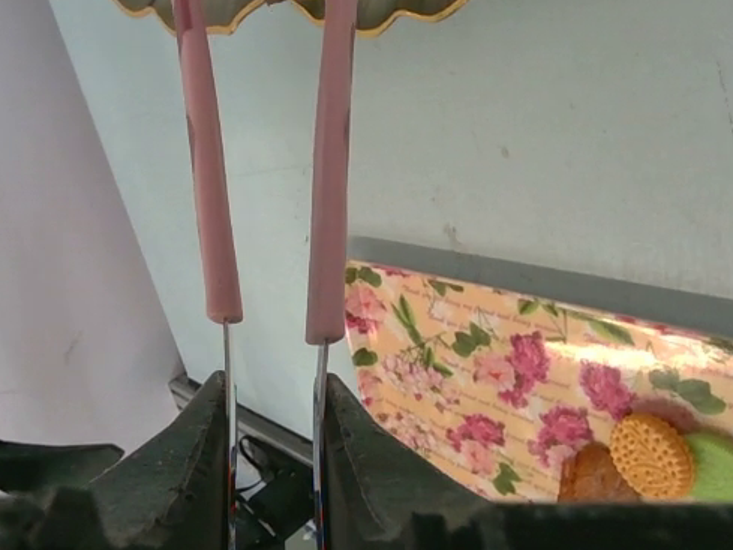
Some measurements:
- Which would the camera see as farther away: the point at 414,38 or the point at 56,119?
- It's the point at 56,119.
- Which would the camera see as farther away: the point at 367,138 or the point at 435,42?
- It's the point at 367,138.
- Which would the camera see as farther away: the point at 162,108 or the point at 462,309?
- It's the point at 162,108.
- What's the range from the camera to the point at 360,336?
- 53.1 cm from the camera.
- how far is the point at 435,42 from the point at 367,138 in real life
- Best guess: 8.6 cm.
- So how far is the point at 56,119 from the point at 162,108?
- Just about 25.0 cm.
